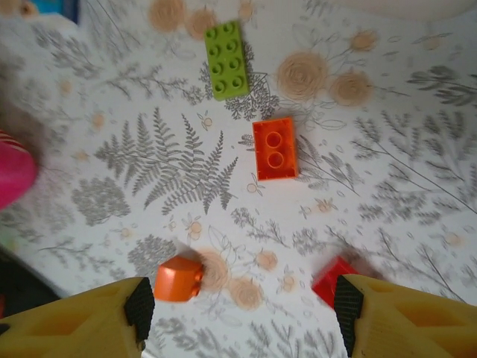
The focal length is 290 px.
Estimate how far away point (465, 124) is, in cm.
21.2
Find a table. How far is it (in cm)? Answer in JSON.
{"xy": [150, 171], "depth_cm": 29.0}
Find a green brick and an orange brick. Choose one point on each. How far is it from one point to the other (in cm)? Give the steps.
Green brick: pixel (227, 50), depth ≈ 24.8 cm
Orange brick: pixel (275, 148), depth ≈ 23.1 cm
Difference across the image ≈ 9.4 cm
Depth difference = 24.8 − 23.1 = 1.7 cm
Straight-line distance = √(difference across the image² + depth difference²) = √(9.4² + 1.7²) = 9.6 cm
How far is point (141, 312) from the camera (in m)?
0.083
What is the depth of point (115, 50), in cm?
29.6
